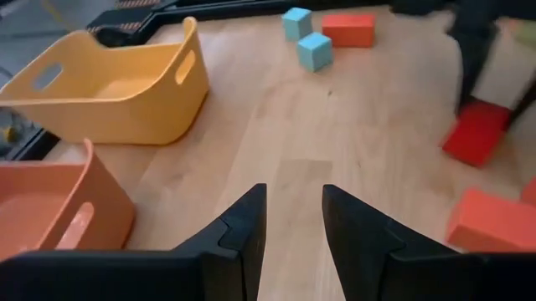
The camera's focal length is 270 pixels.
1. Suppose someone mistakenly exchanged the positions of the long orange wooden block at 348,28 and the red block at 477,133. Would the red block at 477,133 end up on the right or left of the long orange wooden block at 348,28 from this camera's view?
left
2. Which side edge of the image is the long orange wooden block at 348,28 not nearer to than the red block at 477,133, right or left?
right
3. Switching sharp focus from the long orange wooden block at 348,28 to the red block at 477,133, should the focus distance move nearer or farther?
nearer
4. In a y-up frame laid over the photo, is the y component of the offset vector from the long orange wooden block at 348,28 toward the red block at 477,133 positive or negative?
negative
